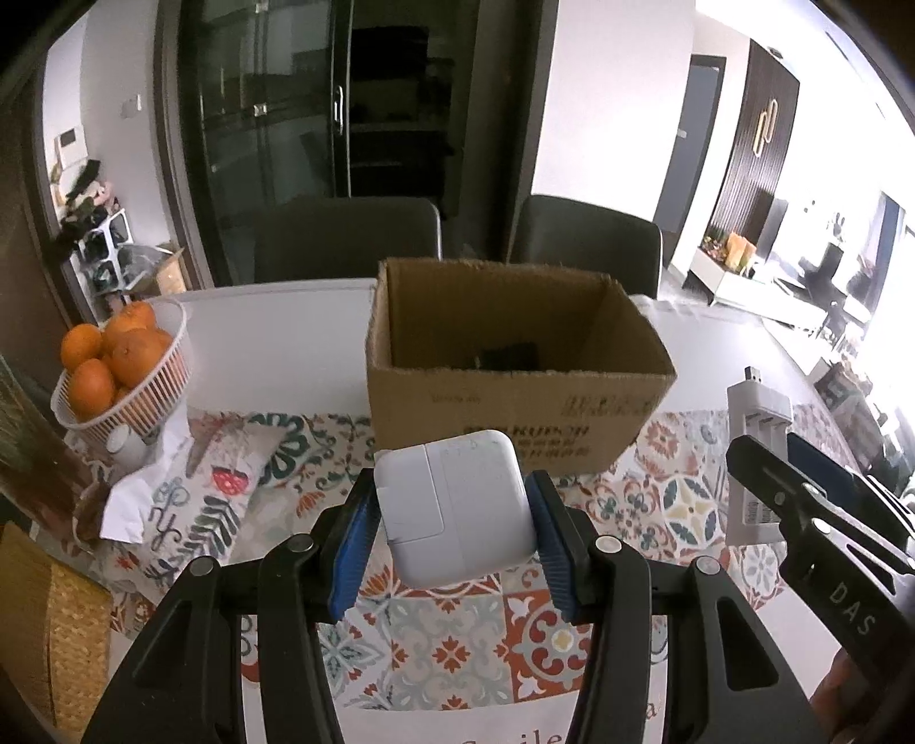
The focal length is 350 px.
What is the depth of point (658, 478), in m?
0.342
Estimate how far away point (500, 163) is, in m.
1.303
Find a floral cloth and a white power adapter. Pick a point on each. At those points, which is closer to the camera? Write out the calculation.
Floral cloth: pixel (490, 639), depth ≈ 23.0 cm
White power adapter: pixel (456, 513), depth ≈ 9.5 cm
Depths: 9.5 < 23.0
Answer: white power adapter
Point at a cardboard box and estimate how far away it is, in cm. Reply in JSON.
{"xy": [570, 416], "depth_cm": 25.6}
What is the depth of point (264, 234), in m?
0.563
